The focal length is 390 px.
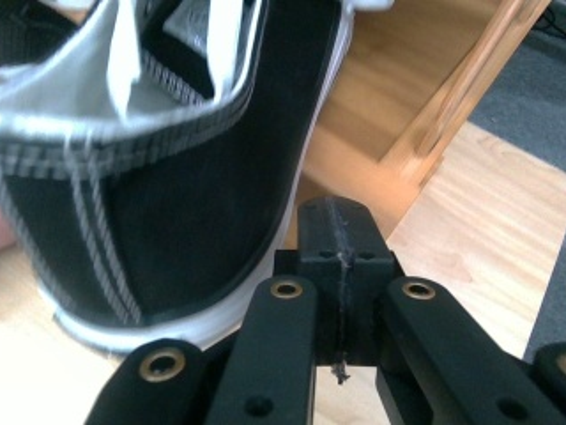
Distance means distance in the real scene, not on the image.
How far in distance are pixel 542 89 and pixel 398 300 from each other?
1697 mm

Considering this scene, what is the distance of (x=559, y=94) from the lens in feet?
4.562

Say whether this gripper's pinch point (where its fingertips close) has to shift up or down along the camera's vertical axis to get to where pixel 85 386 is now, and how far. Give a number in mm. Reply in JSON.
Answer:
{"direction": "down", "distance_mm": 124}

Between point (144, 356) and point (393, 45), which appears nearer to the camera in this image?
point (144, 356)

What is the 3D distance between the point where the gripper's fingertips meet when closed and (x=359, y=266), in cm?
3.2

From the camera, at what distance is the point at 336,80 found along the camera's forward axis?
0.652 feet

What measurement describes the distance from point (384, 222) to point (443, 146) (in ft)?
0.163

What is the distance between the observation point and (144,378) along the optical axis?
0.181ft

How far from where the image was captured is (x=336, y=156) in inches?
6.65

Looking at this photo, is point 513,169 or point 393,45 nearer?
point 393,45

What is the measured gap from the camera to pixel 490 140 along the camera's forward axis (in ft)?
1.427

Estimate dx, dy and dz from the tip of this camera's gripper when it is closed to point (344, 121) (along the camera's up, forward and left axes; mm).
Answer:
(50, 72, -18)

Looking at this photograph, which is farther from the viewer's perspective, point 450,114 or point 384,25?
point 384,25

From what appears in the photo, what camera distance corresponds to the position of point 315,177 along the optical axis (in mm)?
168

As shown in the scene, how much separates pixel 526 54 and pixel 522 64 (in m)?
0.075

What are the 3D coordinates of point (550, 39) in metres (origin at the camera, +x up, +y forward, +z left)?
(0.714, 1.553, -1.109)

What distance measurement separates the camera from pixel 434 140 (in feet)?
0.537

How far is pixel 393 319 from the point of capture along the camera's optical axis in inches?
2.72

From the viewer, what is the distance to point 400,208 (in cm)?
15.8

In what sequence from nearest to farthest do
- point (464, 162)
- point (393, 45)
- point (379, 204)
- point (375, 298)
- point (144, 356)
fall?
point (144, 356) → point (375, 298) → point (379, 204) → point (393, 45) → point (464, 162)

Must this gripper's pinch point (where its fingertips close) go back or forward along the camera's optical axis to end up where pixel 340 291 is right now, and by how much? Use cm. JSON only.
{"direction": "back", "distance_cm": 3.0}

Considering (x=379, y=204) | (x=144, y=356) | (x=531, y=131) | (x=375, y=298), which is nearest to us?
(x=144, y=356)

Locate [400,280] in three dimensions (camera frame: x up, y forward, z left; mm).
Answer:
(-14, 76, -23)

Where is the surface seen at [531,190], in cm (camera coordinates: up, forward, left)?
(2.4, 40.5, -26.7)

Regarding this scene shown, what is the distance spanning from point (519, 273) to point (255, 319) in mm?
370

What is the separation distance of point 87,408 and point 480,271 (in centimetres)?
34.7

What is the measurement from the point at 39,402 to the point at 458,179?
422mm
